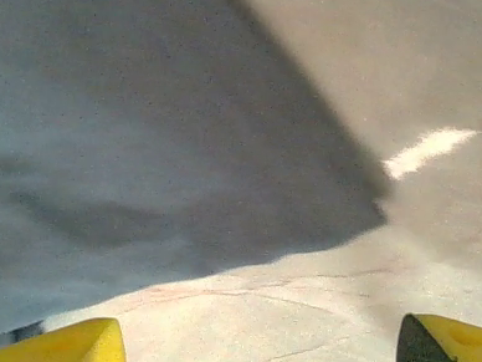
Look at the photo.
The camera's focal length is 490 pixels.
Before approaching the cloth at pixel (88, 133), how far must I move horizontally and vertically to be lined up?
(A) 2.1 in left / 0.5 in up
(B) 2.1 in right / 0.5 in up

A

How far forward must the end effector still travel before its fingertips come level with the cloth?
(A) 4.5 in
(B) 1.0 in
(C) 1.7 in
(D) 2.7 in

D

